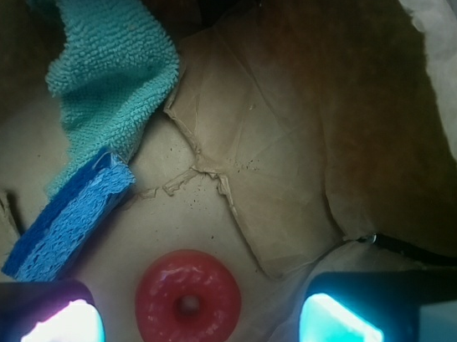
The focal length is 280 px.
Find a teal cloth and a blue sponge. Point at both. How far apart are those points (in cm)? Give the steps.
Teal cloth: at (114, 73), depth ≈ 12.2 cm
Blue sponge: at (48, 246), depth ≈ 11.8 cm
Difference in the image plane ≈ 8.2 cm
Depth difference = 12.2 − 11.8 = 0.4 cm
Total distance = √(difference in the image plane² + depth difference²) = √(8.2² + 0.4²) = 8.2 cm
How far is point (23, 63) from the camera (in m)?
0.129
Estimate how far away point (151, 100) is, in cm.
13.4
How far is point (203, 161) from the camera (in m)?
0.161
